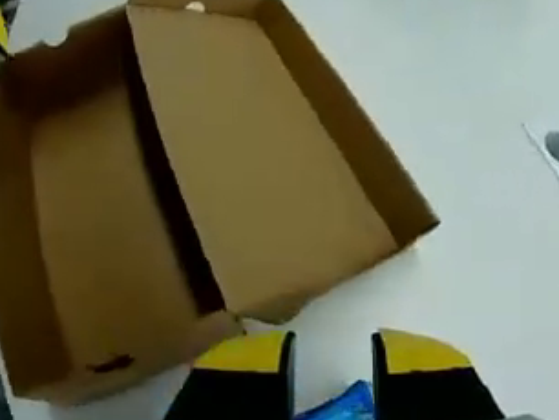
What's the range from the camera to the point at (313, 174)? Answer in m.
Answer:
0.291 m
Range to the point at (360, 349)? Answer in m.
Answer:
0.268 m
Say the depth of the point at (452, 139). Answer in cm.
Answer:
33.9 cm
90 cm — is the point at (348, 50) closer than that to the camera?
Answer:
yes
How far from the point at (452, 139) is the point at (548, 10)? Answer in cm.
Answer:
36.6 cm
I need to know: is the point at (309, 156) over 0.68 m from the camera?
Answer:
no
